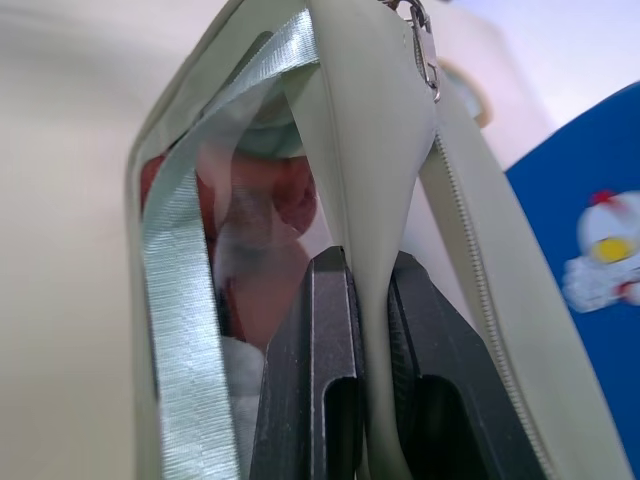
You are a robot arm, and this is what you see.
- lens-to-pixel <472, 208> distance: 0.094 m
- pixel <434, 146> camera distance: 0.099 m
- distance pixel <583, 233> to pixel <472, 208>: 0.297 m
- pixel <190, 173> distance from pixel <289, 312>: 0.085 m
- depth reading for pixel <194, 234>: 0.132 m
